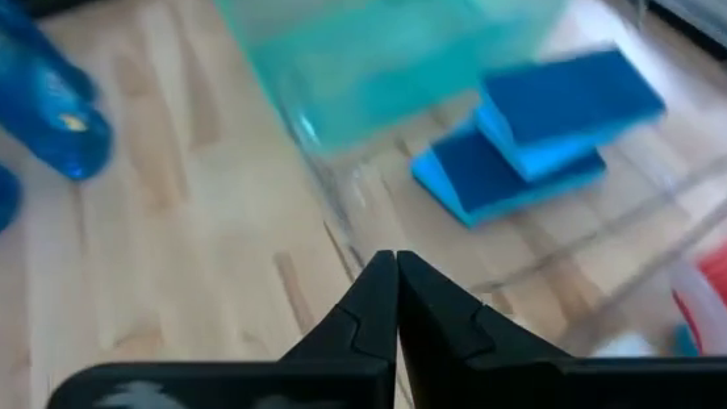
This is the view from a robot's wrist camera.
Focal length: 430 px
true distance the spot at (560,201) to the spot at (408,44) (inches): 8.2
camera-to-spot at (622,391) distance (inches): 1.4
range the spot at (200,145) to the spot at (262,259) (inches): 5.2
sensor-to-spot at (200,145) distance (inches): 14.8
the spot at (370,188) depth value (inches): 13.2
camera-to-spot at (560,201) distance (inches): 12.3
